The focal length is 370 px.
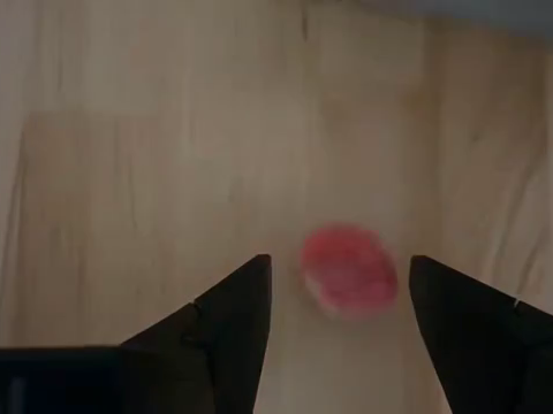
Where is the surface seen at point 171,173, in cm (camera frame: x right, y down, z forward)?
(-3.5, -1.1, 12.8)

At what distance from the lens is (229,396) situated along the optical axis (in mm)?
69

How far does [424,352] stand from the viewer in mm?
132

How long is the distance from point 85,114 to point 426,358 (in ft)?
0.478

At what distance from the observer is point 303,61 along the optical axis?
13.6 cm

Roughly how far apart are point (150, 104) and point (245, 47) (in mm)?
39

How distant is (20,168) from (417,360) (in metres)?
0.149

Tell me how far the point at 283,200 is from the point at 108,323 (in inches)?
2.72

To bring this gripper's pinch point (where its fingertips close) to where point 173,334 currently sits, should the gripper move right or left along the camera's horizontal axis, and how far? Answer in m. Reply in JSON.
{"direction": "left", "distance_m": 0.036}

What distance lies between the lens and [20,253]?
0.122 meters

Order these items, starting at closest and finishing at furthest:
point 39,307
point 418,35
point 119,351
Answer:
point 119,351 < point 39,307 < point 418,35

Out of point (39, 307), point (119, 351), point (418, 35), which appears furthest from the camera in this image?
point (418, 35)

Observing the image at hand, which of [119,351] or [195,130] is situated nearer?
[119,351]

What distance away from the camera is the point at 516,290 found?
0.138 meters

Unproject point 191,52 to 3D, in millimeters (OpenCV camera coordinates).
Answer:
(-29, -54, 132)

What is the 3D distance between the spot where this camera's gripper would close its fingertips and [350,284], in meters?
0.023

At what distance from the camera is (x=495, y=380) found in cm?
6.3

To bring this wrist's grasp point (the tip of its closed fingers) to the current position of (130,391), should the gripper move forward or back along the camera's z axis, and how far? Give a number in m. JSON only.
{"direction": "back", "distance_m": 0.070}

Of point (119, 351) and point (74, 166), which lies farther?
point (74, 166)

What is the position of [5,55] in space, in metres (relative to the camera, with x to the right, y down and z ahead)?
(-0.086, -0.048, 0.125)

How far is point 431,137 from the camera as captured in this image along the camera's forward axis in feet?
0.455

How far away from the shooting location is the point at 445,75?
0.141 metres

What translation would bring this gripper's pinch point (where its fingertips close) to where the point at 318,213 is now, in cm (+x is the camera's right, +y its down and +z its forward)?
(-0.4, -1.8, 2.4)

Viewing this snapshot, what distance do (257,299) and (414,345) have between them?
0.255 ft

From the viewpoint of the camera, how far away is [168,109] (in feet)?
0.425

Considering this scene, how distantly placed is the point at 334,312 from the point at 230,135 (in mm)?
72
